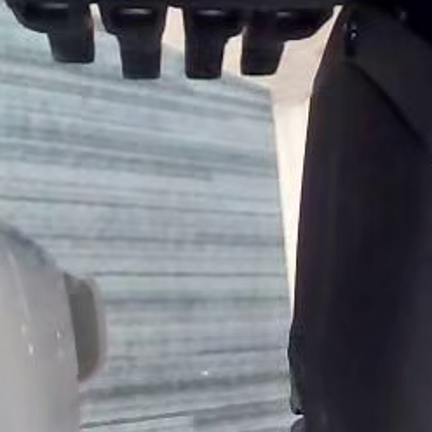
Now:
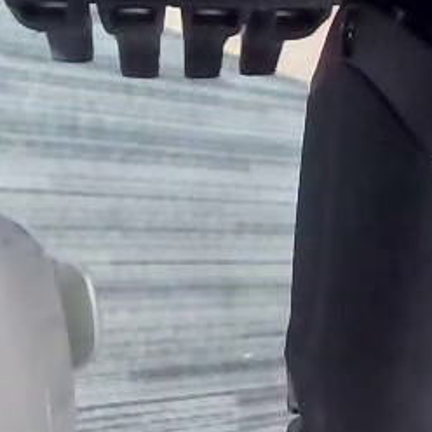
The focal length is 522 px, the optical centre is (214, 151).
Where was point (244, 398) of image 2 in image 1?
[200, 418]
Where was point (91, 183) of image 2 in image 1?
[41, 188]
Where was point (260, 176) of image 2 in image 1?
[222, 185]
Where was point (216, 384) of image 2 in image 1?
[171, 404]
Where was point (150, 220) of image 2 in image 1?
[104, 228]
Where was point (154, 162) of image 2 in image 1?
[110, 168]
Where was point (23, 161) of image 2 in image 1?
out of view
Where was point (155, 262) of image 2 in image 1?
[109, 273]
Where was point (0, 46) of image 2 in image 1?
out of view
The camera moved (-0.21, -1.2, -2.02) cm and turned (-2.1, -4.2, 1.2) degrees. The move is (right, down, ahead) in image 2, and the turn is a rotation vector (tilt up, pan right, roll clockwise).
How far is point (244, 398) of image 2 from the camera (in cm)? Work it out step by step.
In image 1: (200, 418)
Lens distortion: small
With the camera's turn undone = (200, 418) rotated by (2.1, 4.2, -1.2) degrees = (244, 394)
Disparity in y = 394 - 398 = -4 px, too small to triangulate
Estimated depth ≈ 50.6 cm
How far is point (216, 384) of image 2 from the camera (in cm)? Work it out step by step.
In image 1: (171, 404)
Lens distortion: small
With the camera's turn undone = (171, 404) rotated by (2.1, 4.2, -1.2) degrees = (215, 380)
Disparity in y = 380 - 384 = -4 px, too small to triangulate
Estimated depth ≈ 50.0 cm
